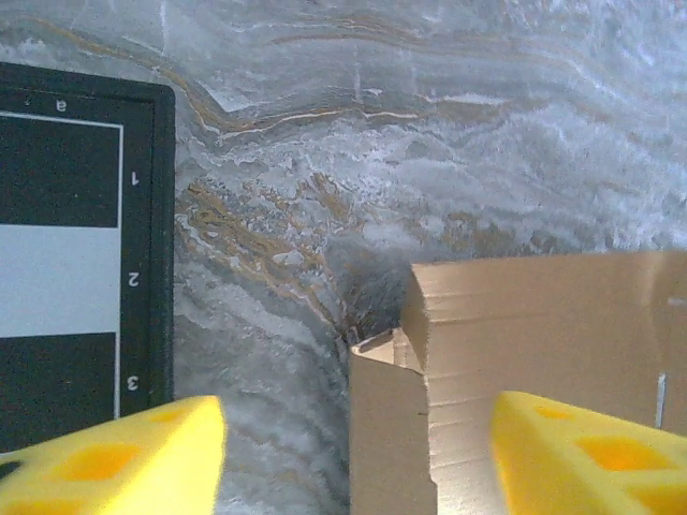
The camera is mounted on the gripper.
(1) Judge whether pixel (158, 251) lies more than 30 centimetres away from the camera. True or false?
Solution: false
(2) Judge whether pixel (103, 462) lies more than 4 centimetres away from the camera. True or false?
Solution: true
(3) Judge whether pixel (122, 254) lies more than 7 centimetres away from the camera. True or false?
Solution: true
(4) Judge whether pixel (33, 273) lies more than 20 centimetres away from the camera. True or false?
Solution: false
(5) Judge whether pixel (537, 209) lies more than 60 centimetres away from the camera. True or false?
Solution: false
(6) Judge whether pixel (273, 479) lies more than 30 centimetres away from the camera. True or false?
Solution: false
